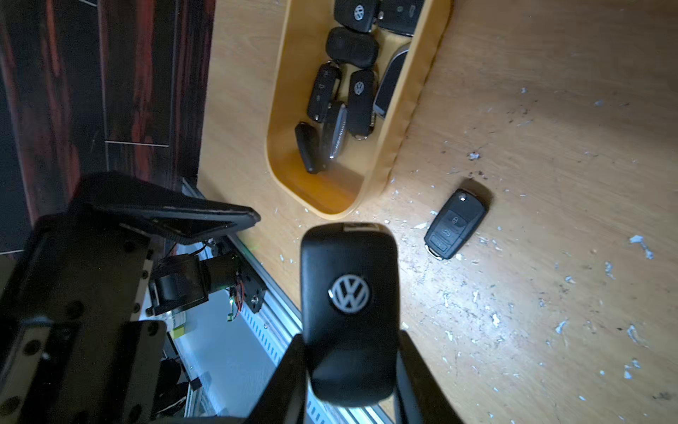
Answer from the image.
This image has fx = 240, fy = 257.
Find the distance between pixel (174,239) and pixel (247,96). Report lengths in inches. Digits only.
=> 13.9
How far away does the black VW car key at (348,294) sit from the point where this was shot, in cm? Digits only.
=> 7.7
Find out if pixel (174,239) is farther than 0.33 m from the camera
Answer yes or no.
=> No.
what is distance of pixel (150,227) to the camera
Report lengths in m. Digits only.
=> 0.134
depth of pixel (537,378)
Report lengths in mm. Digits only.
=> 205
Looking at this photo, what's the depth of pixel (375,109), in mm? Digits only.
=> 251
